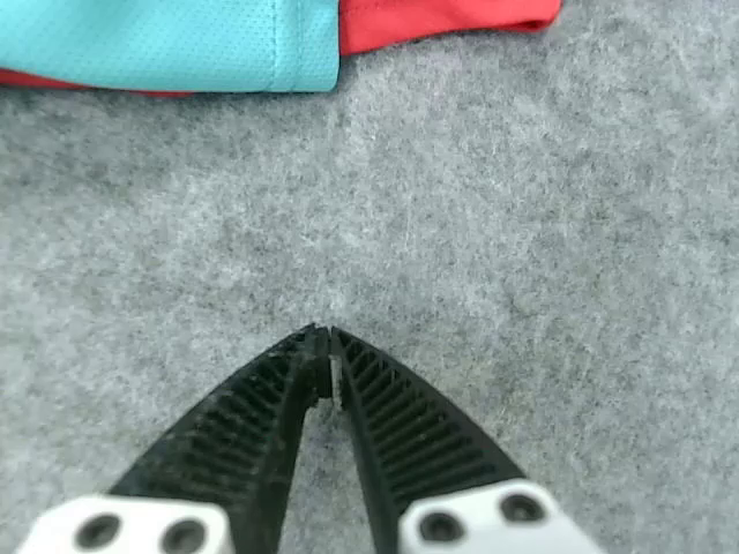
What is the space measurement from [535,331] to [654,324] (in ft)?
0.129

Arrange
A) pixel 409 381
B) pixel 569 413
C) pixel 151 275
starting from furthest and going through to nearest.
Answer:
pixel 569 413 → pixel 151 275 → pixel 409 381

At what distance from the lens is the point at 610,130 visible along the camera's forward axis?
15.7cm

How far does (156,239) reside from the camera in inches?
5.18

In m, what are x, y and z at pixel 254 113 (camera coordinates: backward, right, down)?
(-0.137, -0.028, -0.041)

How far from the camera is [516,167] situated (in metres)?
0.150

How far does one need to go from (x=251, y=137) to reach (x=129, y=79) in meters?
0.030

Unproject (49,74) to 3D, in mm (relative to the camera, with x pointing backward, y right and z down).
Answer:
(-119, -71, -44)

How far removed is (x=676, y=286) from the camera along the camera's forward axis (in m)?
0.161

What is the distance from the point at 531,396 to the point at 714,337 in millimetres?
64

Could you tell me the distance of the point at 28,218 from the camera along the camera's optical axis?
0.414 feet

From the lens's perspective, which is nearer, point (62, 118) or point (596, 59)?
point (62, 118)

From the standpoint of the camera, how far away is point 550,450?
0.151 metres

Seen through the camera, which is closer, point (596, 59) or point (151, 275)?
point (151, 275)

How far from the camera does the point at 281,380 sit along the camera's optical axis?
0.109m

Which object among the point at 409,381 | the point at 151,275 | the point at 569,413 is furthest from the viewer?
the point at 569,413

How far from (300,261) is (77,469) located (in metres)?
0.073

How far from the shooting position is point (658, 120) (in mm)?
160

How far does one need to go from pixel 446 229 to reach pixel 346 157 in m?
0.034

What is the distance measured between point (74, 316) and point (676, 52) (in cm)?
18.7

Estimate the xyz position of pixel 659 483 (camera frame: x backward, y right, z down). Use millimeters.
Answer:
(-158, 89, 64)

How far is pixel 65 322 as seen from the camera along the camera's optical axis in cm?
12.7

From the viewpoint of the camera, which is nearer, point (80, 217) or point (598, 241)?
point (80, 217)
